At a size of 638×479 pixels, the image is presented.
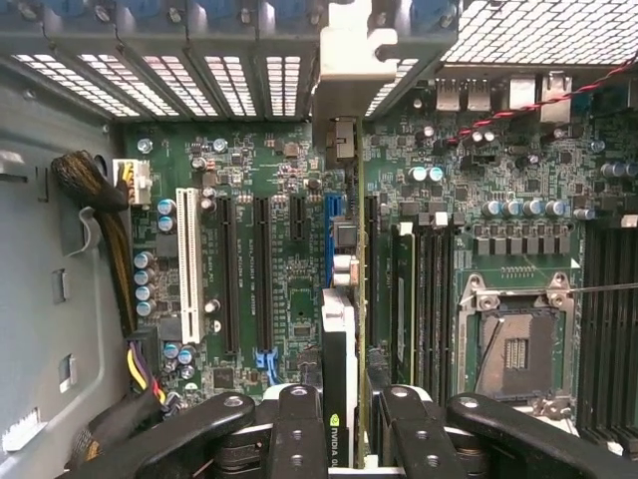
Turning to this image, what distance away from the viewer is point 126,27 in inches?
4.44

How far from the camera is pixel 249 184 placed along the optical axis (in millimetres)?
226

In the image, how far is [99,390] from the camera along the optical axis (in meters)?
0.196

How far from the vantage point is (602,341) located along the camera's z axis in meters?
0.246

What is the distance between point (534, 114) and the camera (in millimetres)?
210

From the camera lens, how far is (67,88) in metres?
0.157

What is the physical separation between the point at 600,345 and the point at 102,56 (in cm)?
30.5

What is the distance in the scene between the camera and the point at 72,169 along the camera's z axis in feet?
0.502

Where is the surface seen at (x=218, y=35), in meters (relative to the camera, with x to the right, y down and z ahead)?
(-0.029, -0.062, 0.116)

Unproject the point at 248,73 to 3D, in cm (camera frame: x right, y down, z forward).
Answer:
(-2.6, -6.4, 14.6)

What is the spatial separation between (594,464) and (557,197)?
0.672ft

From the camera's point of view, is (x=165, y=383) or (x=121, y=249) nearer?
(x=121, y=249)

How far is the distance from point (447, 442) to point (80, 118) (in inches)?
7.94

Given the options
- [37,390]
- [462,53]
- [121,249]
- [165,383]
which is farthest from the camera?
[165,383]

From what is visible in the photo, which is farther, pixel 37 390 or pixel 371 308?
pixel 371 308

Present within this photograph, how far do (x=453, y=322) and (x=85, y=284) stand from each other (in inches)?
8.05

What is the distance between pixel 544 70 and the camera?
20.1cm
